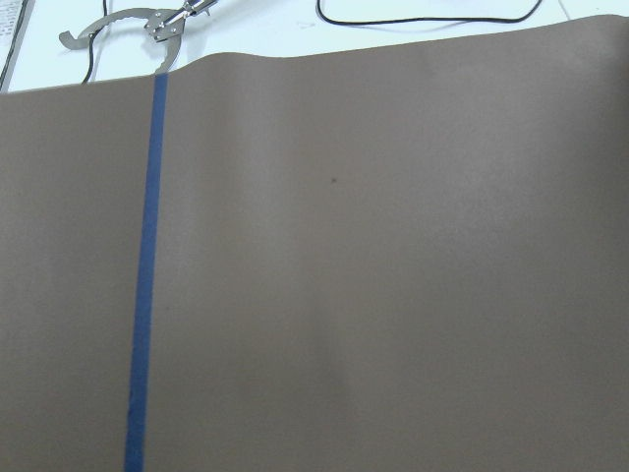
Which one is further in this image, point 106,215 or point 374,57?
point 374,57

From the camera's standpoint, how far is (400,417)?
0.230 meters

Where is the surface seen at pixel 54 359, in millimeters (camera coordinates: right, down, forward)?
(-146, 68, 255)

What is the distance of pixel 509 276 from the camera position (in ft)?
0.856

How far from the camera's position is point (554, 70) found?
329 millimetres

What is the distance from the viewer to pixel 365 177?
298 mm

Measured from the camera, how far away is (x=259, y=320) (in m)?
0.258

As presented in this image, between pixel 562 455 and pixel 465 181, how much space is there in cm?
16.0

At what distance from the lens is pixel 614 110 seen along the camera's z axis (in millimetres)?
310

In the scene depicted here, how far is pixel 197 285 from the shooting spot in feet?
0.886

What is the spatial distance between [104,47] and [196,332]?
0.426 meters

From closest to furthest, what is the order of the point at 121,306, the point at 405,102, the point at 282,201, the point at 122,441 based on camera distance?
1. the point at 122,441
2. the point at 121,306
3. the point at 282,201
4. the point at 405,102

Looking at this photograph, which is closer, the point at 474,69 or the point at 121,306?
the point at 121,306

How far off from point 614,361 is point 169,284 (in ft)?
0.810

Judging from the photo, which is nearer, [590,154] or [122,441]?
[122,441]

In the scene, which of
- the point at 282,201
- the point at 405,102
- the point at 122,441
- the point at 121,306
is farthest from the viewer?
the point at 405,102

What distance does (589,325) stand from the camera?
0.245 meters

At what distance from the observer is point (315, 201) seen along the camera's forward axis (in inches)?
11.49

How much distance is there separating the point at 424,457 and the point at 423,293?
85 millimetres

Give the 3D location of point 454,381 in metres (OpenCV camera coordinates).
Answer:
(0.072, 0.074, 0.237)

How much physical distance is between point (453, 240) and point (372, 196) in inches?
2.23

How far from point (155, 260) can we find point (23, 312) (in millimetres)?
82

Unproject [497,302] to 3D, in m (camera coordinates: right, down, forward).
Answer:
(0.102, 0.035, 0.254)
